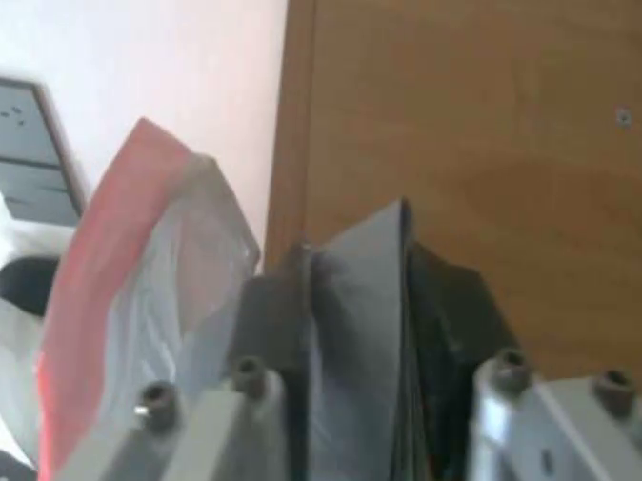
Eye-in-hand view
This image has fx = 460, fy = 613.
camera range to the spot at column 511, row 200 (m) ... 0.195
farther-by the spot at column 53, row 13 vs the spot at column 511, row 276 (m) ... 0.208
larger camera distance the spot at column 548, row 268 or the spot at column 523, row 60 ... spot at column 523, row 60
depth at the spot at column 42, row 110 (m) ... 0.460
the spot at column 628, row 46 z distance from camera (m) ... 0.251
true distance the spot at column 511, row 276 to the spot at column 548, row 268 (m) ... 0.018
